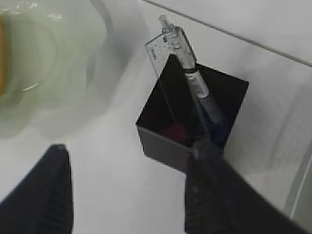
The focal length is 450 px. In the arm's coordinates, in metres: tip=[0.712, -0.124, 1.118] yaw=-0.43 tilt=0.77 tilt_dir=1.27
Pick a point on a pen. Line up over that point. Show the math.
Pen: at (187, 63)
Where the gripper would land: (161, 201)
Gap right in the image ≈ 0.029 m
Gap up in the image ≈ 0.105 m
Image right, in the arm's axes = (cos(yaw), sin(yaw)) = (cos(-0.43), sin(-0.43)) = (0.909, -0.417)
Image up, in the arm's axes = (-sin(yaw), cos(yaw)) = (0.417, 0.909)
Move = gap right × image right + gap up × image up = 0.029 × (0.909, -0.417) + 0.105 × (0.417, 0.909) = (0.070, 0.083) m
Goal = tip + move = (0.712, -0.124) + (0.070, 0.083) = (0.782, -0.041) m
Length of the move = √(0.070² + 0.083²) = 0.109 m
Lined up before the move (within 0.02 m)? 0.109 ≥ 0.02, so no
